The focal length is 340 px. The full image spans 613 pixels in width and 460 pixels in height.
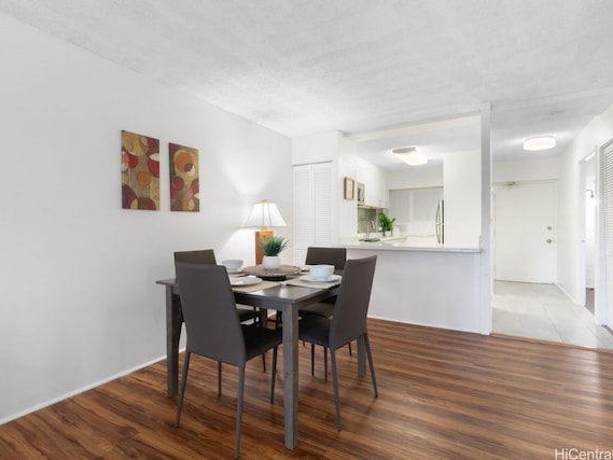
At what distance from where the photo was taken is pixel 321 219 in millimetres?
4440

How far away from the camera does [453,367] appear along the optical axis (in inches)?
105

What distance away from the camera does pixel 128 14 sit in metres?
1.95

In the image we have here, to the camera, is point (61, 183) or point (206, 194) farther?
point (206, 194)

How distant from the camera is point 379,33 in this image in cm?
217

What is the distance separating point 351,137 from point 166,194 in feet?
8.69

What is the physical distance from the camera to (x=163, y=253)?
287 cm

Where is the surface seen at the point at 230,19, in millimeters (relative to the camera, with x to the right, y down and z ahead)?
(-457, -1252, 2009)

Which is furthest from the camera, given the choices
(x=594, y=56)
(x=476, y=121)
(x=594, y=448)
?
(x=476, y=121)

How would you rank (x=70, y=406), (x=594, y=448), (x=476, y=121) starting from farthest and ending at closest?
(x=476, y=121), (x=70, y=406), (x=594, y=448)

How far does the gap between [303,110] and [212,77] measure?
1.08 m

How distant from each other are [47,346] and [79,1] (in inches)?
81.0

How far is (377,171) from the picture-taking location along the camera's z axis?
664 centimetres

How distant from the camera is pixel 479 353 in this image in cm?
298

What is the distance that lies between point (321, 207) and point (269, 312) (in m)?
1.50

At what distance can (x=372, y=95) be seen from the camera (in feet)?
10.5

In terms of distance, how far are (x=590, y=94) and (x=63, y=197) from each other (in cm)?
446

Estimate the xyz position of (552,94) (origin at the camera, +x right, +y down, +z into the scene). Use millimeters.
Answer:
(2297, -1271, 3229)

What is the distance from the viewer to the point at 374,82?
9.52 ft

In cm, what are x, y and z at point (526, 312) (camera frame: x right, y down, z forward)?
(273, 103, 429)

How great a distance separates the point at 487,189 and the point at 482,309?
1.23 m

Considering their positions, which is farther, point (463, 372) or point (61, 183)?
point (463, 372)

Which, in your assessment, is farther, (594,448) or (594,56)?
(594,56)
